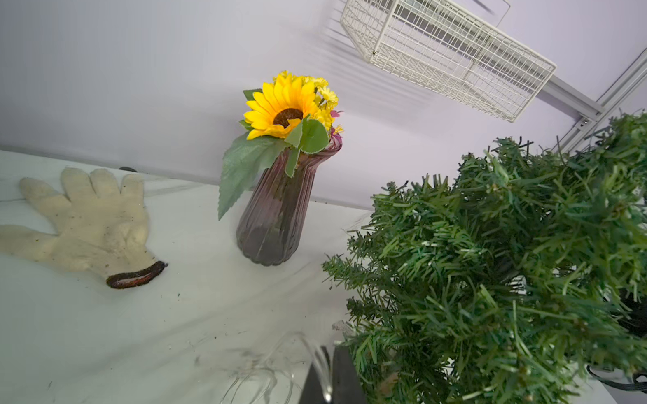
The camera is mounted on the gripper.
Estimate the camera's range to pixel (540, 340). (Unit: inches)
It's roughly 5.6 inches from the lens.

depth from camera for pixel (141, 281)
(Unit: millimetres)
About 356 millimetres.

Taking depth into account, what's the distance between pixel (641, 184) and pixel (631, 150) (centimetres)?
About 2.2 centimetres apart.

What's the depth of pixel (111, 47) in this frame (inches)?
Around 15.8 inches.

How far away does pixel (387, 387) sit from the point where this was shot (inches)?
It's 8.0 inches away.

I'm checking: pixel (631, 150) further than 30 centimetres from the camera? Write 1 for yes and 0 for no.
0

